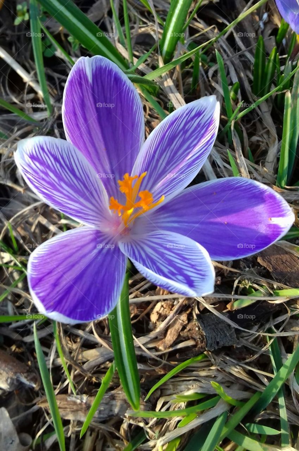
What gripper opening do I need for the orange stamen, in inches? Format: JSON
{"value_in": 0.5}
I'm about to grab the crocus petal seen at (224, 216). How wide is it, in inches? Format: JSON
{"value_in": 0.9}
Teleop here, how wide is the dark bark piece seen at (216, 332) so I can set the jaws, in inches? Format: JSON
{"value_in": 0.4}
Estimate the physical length of the crocus petal seen at (224, 216) from the picture. In inches, please. Format: JSON
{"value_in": 1.7}
